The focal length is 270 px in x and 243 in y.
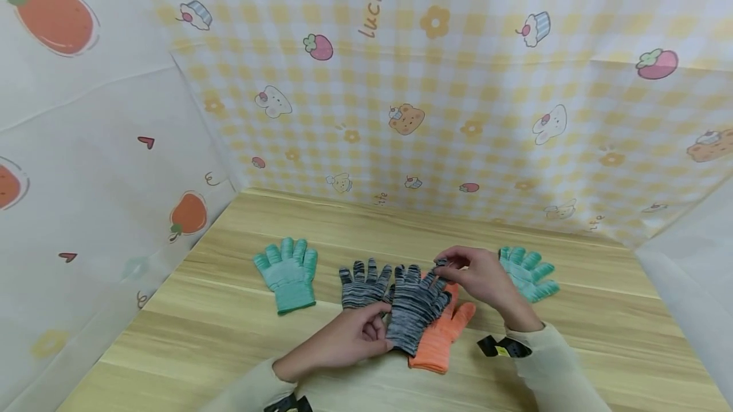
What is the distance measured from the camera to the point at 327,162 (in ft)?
2.037

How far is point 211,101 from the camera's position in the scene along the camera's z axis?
1.752 feet

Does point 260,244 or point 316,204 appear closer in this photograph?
point 260,244

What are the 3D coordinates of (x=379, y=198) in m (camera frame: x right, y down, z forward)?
(0.022, -0.020, 0.695)

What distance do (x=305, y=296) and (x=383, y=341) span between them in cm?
18.6

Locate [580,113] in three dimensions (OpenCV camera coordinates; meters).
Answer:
(0.349, -0.171, 0.445)

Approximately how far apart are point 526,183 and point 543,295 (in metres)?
0.251

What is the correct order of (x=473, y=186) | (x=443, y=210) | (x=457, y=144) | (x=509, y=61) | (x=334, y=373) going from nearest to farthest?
(x=509, y=61) < (x=334, y=373) < (x=457, y=144) < (x=473, y=186) < (x=443, y=210)

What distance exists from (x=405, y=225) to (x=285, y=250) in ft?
0.956

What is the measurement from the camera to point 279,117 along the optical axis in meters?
0.544

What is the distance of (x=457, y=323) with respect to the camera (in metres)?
0.487

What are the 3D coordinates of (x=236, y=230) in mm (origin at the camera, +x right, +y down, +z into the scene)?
(-317, 64, 630)

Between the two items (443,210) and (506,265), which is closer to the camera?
(506,265)

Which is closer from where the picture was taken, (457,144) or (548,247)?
(457,144)

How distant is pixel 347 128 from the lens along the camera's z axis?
0.543 meters

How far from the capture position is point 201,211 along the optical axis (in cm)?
60.9

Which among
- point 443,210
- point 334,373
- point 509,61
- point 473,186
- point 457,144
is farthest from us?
point 443,210

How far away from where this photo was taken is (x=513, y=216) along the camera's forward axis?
2.130ft

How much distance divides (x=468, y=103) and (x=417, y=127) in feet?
0.331

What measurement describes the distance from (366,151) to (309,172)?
0.167 m

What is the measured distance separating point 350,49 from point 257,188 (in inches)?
18.61

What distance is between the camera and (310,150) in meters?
0.597

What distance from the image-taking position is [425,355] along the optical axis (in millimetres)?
438
